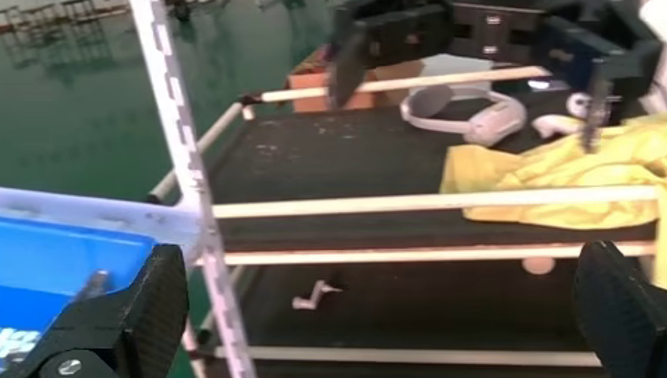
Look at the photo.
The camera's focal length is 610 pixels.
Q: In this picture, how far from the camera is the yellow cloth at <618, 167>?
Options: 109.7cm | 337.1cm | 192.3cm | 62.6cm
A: 109.7cm
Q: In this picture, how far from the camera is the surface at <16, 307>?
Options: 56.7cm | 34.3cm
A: 56.7cm
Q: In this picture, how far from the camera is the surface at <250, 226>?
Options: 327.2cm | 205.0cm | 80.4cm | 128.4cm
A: 128.4cm
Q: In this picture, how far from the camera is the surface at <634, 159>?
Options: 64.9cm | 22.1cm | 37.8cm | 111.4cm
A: 111.4cm
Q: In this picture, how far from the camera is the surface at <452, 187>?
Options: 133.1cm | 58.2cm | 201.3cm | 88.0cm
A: 133.1cm
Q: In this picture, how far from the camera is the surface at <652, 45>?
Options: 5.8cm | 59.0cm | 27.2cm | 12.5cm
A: 27.2cm
